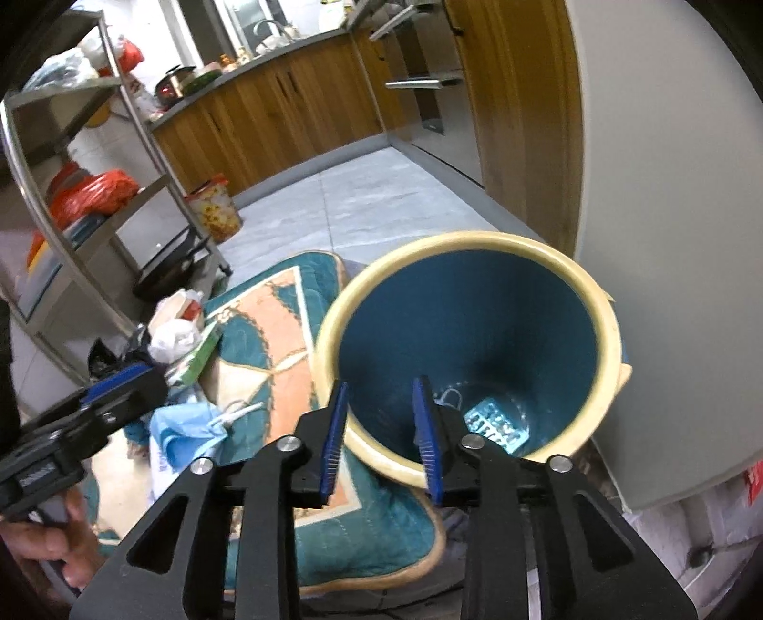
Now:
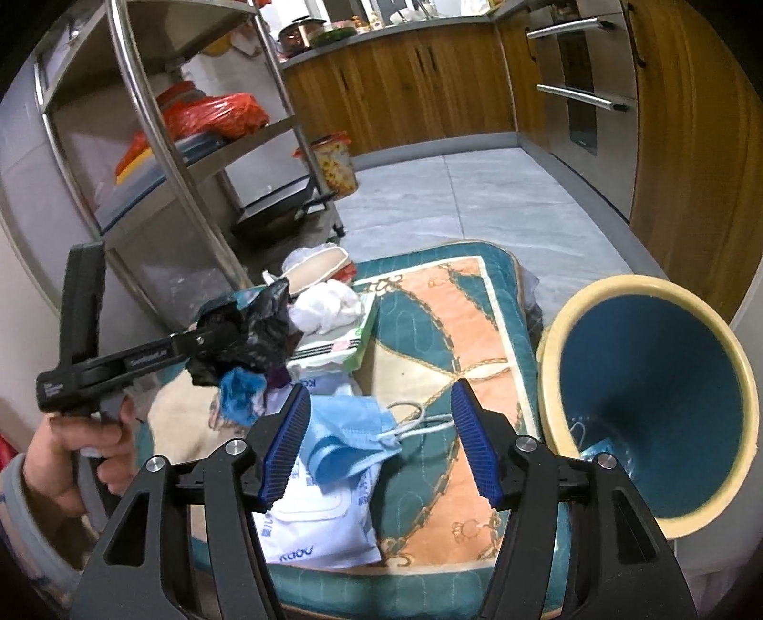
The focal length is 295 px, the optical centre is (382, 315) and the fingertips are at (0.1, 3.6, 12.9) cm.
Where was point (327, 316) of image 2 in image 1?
[168, 349]
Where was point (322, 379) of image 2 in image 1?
[180, 395]
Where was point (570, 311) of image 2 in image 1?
[350, 293]
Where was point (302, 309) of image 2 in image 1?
[155, 347]
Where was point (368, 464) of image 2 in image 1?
[204, 449]
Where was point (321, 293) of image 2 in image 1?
[161, 332]
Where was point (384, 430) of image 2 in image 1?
[213, 422]
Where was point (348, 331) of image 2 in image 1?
[188, 356]
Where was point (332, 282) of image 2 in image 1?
[173, 321]
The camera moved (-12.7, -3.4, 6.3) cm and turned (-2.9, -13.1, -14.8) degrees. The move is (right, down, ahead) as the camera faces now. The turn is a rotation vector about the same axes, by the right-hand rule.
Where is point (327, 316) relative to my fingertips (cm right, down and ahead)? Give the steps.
Match in image 1: (168, 349)
Lens distortion: too large to triangulate
Estimated depth ≈ 26.0 cm
Right of the camera = (x − centre x) × depth / focal length = (327 − 382) × 26.0 / 295 = -4.8 cm
Down from the camera = (y − centre y) × depth / focal length = (316 − 315) × 26.0 / 295 = 0.1 cm
From the fingertips = (right, down, depth) − fingertips = (-4.8, 0.1, 26.0) − (0.1, 3.6, 12.9) = (-4.9, -3.5, 13.1) cm
Between the fingers? no
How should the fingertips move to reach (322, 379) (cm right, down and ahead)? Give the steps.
Match in image 1: (180, 395)
Lens distortion: too large to triangulate
Estimated depth ≈ 25.7 cm
Right of the camera ≈ -5.4 cm
Down from the camera ≈ 5.8 cm
From the fingertips = (right, down, depth) − fingertips = (-5.4, 5.8, 25.7) − (0.1, 3.6, 12.9) = (-5.5, 2.2, 12.8) cm
Between the fingers? no
